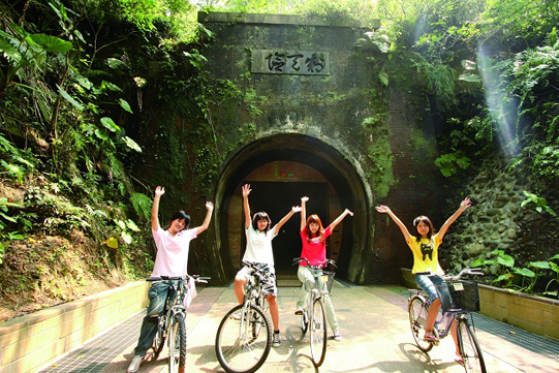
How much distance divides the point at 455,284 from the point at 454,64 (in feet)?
25.6

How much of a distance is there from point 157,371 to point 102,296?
1.90 metres

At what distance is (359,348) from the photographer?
4093 millimetres

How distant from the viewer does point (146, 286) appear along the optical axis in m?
6.57

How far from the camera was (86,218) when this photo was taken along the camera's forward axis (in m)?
5.64

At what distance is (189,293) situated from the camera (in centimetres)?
376

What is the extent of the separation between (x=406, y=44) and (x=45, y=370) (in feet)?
32.8

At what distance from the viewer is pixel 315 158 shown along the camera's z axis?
10.6 m

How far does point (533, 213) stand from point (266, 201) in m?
9.42

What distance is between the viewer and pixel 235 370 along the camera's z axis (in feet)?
11.0

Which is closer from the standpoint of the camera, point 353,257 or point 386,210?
point 386,210

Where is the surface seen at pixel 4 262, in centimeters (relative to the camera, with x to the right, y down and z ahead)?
(-319, 89, 393)

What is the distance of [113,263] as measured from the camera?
5994mm

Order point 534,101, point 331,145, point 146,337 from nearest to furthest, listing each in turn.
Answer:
1. point 146,337
2. point 534,101
3. point 331,145

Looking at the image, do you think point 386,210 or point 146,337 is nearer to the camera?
point 146,337

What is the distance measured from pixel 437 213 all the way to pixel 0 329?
8.65 m

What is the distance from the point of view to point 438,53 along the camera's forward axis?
353 inches

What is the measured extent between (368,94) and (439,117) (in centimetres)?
202

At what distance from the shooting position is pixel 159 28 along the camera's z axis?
9.26 metres

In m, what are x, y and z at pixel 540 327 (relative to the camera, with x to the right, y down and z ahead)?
(3.64, 1.95, 4.56)

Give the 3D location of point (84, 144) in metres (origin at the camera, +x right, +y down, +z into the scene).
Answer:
(-3.84, -0.83, 6.62)

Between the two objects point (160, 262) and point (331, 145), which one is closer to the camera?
point (160, 262)

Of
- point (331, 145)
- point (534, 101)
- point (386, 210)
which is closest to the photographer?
point (386, 210)
